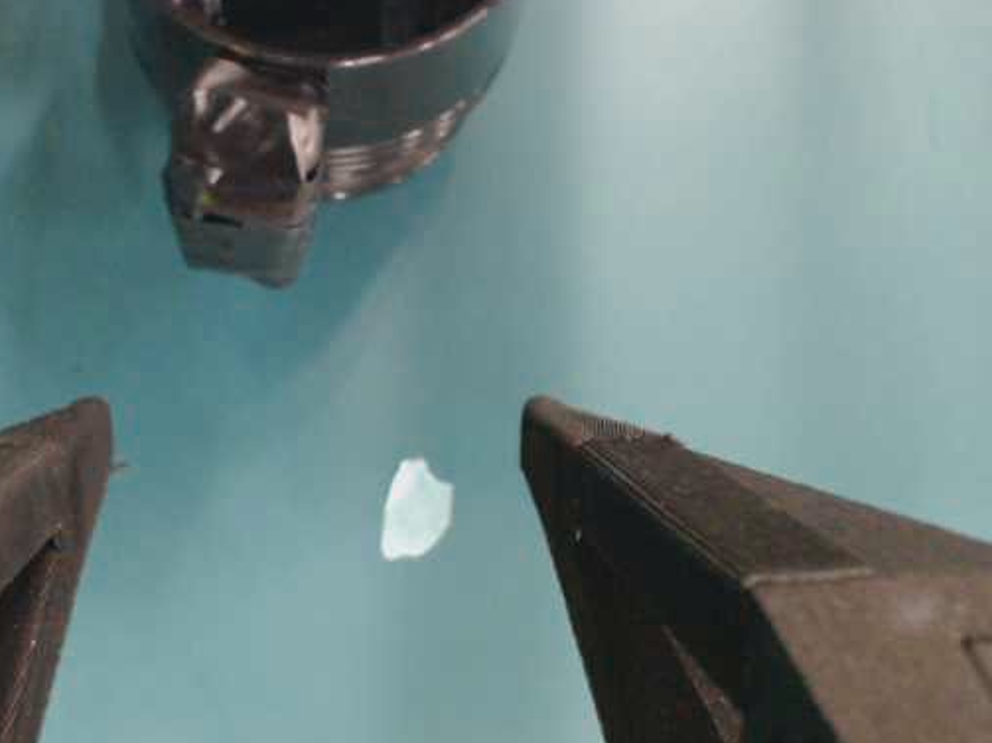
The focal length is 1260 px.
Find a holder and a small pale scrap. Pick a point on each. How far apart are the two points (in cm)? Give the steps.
Holder: pixel (322, 16), depth ≈ 24.9 cm
Small pale scrap: pixel (415, 509), depth ≈ 23.4 cm
Offset in the image plane ≈ 9.8 cm
Depth offset = 24.9 - 23.4 = 1.5 cm
Total distance = sqrt(offset in the image plane^2 + depth offset^2) = sqrt(9.8^2 + 1.5^2) = 9.9 cm
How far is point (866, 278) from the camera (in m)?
0.246
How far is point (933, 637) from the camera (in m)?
0.091
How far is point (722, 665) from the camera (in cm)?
10.5
